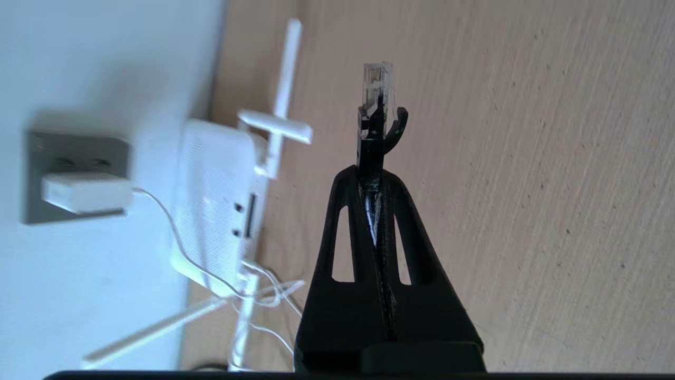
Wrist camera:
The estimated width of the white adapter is 3.9 centimeters.
